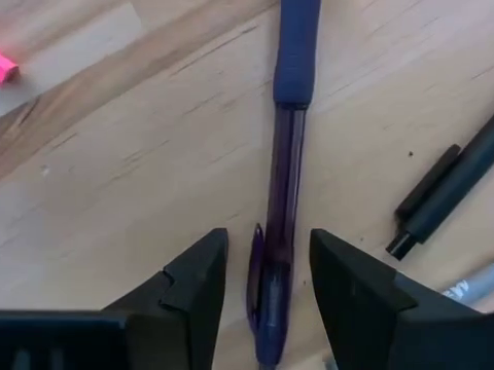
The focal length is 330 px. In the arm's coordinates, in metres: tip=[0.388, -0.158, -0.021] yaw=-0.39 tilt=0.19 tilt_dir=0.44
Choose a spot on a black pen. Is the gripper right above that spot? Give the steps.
Black pen: at (487, 145)
Where the gripper would land: (272, 246)
Gap right in the image ≈ 0.061 m
Gap up in the image ≈ 0.034 m
Image right, in the arm's axes = (cos(yaw), sin(yaw)) = (cos(-0.39), sin(-0.39)) = (0.925, -0.380)
Image up, in the arm's axes = (-sin(yaw), cos(yaw)) = (0.380, 0.925)
Move = gap right × image right + gap up × image up = 0.061 × (0.925, -0.380) + 0.034 × (0.380, 0.925) = (0.069, 0.008) m
Goal = tip + move = (0.388, -0.158) + (0.069, 0.008) = (0.457, -0.150) m
Length of the move = √(0.069² + 0.008²) = 0.069 m
Lined up (within 0.02 m)? 0.069 ≥ 0.02, so no
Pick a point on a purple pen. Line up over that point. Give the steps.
Purple pen: at (283, 185)
Where the gripper would land: (272, 246)
Gap right in the image ≈ -0.001 m
Gap up in the image ≈ 0.022 m
Image right, in the arm's axes = (cos(yaw), sin(yaw)) = (cos(-0.39), sin(-0.39)) = (0.925, -0.380)
Image up, in the arm's axes = (-sin(yaw), cos(yaw)) = (0.380, 0.925)
Move = gap right × image right + gap up × image up = -0.001 × (0.925, -0.380) + 0.022 × (0.380, 0.925) = (0.007, 0.021) m
Goal = tip + move = (0.388, -0.158) + (0.007, 0.021) = (0.395, -0.137) m
Length of the move = √(0.007² + 0.021²) = 0.022 m
Lined up before the move (within 0.02 m)? 0.022 ≥ 0.02, so no
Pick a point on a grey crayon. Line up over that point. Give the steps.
Grey crayon: at (492, 278)
Where the gripper would land: (272, 246)
Gap right in the image ≈ 0.073 m
Gap up in the image ≈ -0.012 m
Image right, in the arm's axes = (cos(yaw), sin(yaw)) = (cos(-0.39), sin(-0.39)) = (0.925, -0.380)
Image up, in the arm's axes = (-sin(yaw), cos(yaw)) = (0.380, 0.925)
Move = gap right × image right + gap up × image up = 0.073 × (0.925, -0.380) + (-0.012) × (0.380, 0.925) = (0.063, -0.039) m
Goal = tip + move = (0.388, -0.158) + (0.063, -0.039) = (0.451, -0.197) m
Length of the move = √(0.063² + (-0.039)²) = 0.074 m
Lined up before the move (within 0.02 m)? 0.074 ≥ 0.02, so no
